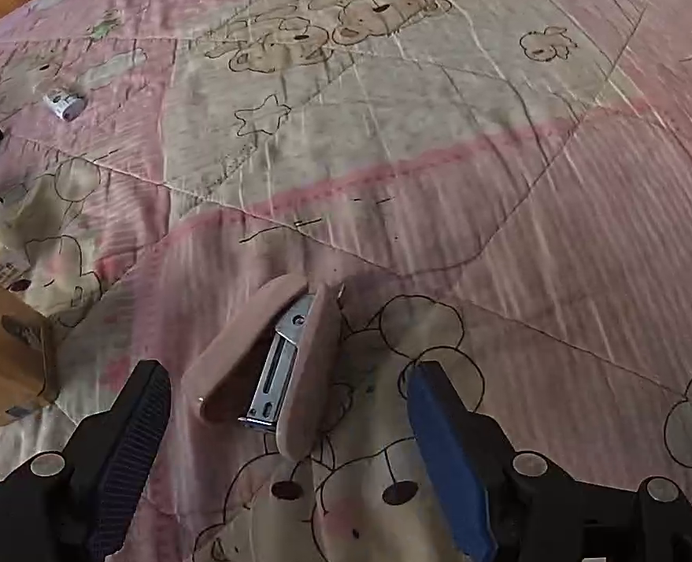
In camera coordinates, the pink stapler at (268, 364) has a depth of 0.14 metres.
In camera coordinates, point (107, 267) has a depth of 0.19 metres.
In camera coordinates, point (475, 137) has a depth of 0.19 metres.
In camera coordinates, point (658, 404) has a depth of 0.12 metres.
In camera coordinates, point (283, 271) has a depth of 0.17 metres.
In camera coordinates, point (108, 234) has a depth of 0.20 metres.
